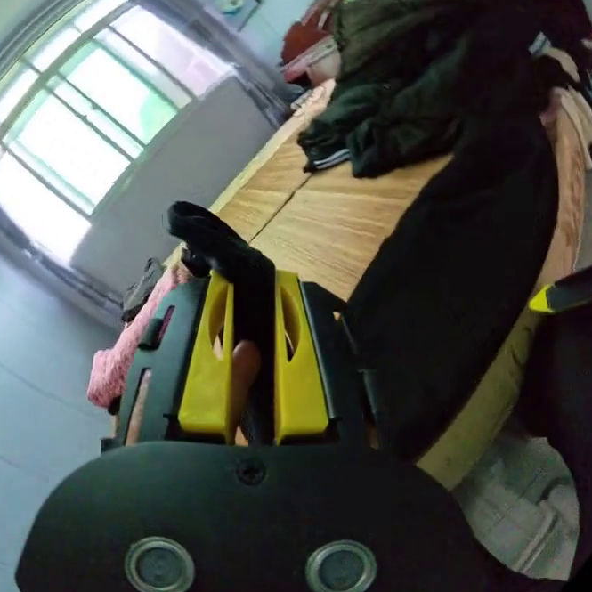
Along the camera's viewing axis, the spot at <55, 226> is six feet out.
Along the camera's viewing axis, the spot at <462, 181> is one foot out.
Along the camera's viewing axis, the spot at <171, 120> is six feet out.
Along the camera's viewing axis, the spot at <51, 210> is five feet out.
